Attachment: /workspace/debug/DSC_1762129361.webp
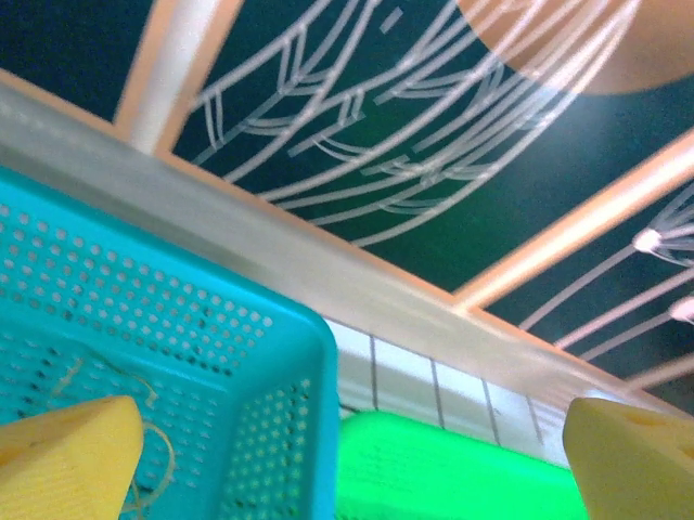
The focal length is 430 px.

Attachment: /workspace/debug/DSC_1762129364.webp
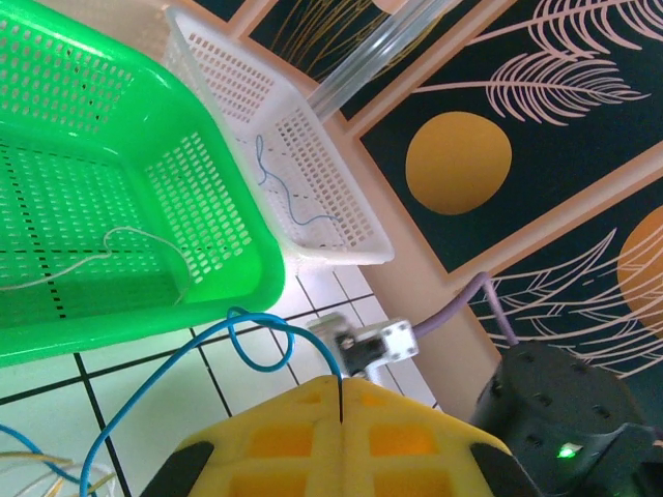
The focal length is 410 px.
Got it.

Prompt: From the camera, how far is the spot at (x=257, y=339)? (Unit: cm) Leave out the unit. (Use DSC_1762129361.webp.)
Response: 33.5

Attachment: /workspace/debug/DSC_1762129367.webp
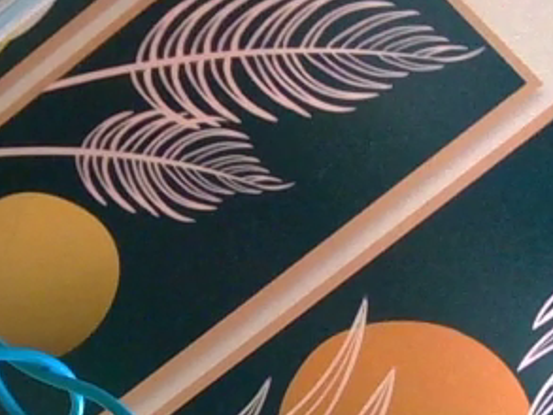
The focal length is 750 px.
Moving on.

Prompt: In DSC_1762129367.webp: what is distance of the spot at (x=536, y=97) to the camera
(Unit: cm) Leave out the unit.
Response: 75.6

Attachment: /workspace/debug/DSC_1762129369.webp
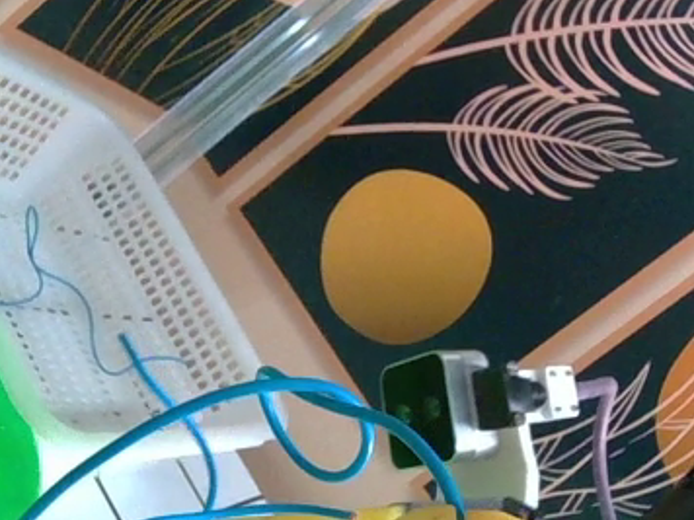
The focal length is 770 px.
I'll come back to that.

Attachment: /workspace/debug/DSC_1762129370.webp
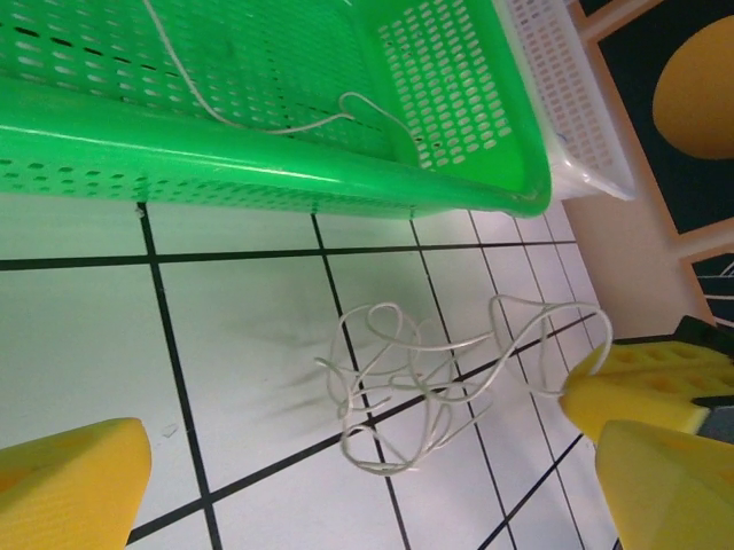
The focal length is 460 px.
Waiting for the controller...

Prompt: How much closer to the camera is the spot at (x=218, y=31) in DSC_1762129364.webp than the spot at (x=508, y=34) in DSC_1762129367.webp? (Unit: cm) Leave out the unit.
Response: 20.2

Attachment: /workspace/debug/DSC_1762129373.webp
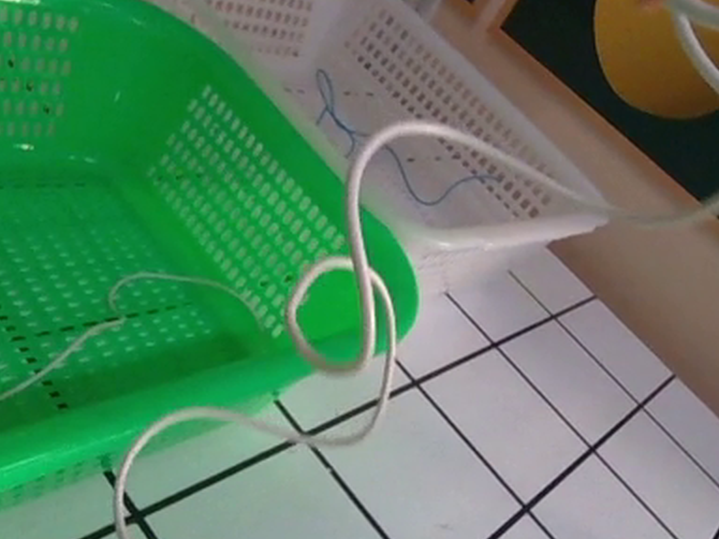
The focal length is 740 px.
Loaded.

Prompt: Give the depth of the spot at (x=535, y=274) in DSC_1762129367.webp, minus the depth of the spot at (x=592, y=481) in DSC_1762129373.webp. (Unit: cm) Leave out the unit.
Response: 25.9

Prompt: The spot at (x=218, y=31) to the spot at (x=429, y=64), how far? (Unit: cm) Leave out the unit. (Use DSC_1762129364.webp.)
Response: 36.8

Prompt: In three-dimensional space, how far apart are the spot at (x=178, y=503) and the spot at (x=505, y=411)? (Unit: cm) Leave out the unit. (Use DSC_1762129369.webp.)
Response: 40.4

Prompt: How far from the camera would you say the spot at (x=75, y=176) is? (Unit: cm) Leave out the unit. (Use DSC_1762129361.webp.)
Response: 34.4

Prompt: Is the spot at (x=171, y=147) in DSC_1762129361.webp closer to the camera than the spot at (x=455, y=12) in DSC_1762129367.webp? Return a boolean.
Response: True

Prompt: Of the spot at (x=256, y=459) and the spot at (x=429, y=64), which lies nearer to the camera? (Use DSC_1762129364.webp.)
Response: spot at (x=256, y=459)

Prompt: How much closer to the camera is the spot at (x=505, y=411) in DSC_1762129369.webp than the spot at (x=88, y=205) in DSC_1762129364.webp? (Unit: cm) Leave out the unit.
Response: 7.3

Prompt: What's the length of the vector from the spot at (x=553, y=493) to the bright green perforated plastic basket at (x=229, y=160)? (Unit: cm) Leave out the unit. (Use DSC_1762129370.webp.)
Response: 37.8

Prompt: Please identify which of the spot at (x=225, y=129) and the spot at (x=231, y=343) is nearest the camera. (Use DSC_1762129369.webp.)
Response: spot at (x=231, y=343)

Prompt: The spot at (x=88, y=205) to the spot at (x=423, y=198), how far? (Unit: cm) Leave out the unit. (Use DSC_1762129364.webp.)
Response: 53.9

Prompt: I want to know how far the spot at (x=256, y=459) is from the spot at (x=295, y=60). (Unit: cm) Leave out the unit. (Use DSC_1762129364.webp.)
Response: 72.8

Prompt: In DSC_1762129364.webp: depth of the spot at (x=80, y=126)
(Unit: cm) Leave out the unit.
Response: 37.0

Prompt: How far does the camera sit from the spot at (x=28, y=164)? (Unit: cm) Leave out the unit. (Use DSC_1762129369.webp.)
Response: 69.4

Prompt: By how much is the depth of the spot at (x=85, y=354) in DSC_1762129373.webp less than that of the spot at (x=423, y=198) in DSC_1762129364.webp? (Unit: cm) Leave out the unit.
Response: 38.5

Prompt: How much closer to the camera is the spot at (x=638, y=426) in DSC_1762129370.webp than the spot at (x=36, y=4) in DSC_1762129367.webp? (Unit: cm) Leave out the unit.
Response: 69.8

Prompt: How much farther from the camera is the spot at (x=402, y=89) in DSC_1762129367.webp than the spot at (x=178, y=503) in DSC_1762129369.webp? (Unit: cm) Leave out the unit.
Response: 15.4

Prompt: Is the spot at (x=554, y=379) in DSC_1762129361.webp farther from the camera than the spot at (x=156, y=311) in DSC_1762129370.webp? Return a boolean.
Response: True

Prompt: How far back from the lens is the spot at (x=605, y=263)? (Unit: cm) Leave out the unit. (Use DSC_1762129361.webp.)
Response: 42.2

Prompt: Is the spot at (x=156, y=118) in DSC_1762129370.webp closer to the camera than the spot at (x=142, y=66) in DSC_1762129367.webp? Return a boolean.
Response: True

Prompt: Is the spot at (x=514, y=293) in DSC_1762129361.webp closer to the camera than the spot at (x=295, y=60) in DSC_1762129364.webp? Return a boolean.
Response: True

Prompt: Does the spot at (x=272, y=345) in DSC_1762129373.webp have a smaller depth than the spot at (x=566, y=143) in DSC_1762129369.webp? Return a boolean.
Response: True

